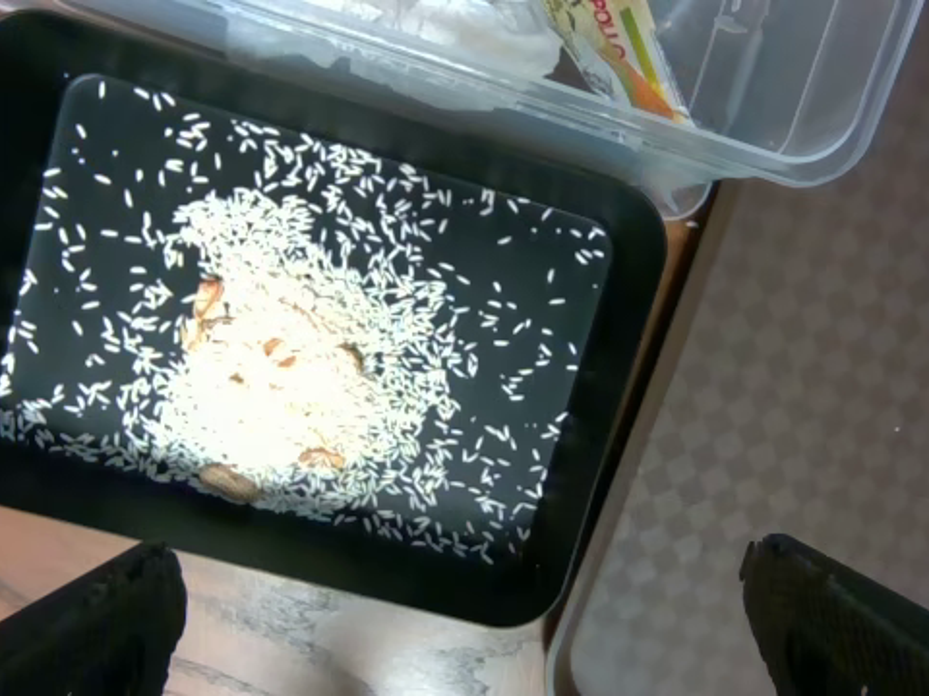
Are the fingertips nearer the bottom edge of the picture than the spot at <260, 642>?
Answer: No.
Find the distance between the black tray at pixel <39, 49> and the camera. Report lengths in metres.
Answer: 0.243 metres.
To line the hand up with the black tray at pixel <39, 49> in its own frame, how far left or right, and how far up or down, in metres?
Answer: Left by 0.164 metres, up by 0.071 metres.
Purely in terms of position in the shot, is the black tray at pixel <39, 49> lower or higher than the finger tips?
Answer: Higher.
